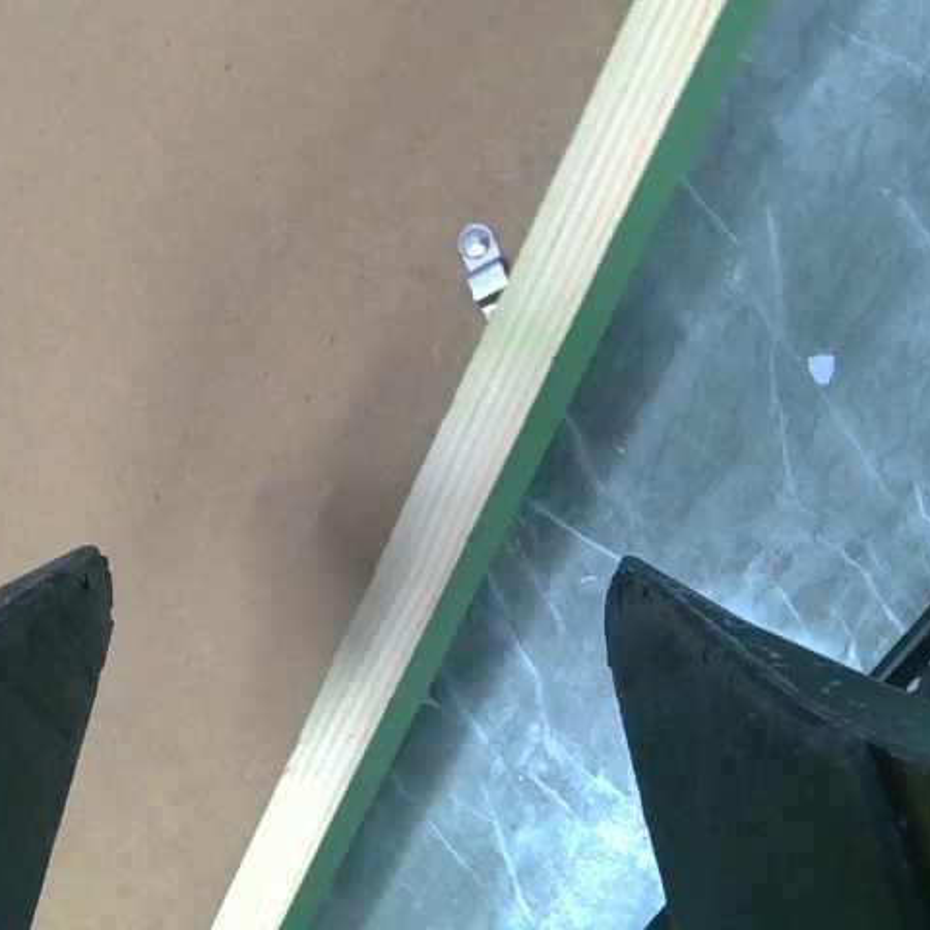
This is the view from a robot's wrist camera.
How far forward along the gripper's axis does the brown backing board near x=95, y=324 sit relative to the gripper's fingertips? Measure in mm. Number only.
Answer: 155
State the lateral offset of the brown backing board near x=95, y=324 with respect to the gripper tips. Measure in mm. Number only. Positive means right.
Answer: -106
